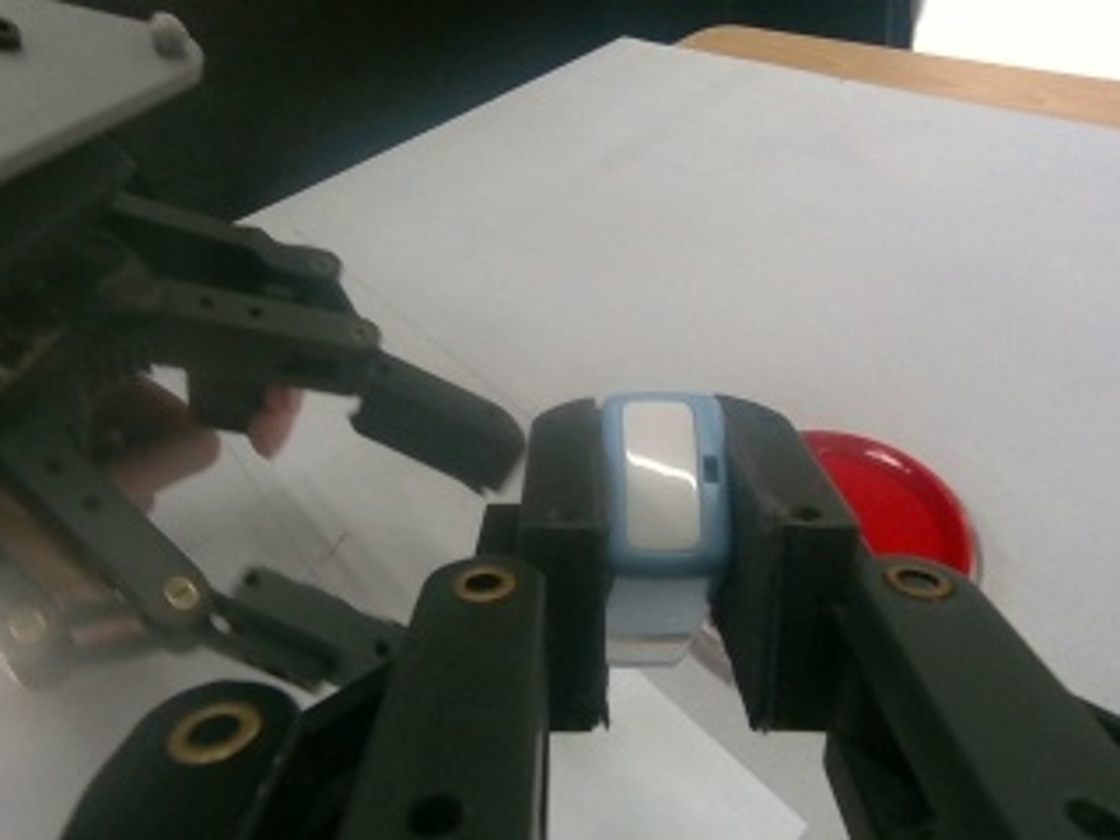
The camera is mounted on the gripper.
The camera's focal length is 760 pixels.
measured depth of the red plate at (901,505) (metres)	0.21
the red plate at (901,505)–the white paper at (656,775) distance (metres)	0.10
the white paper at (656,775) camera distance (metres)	0.18
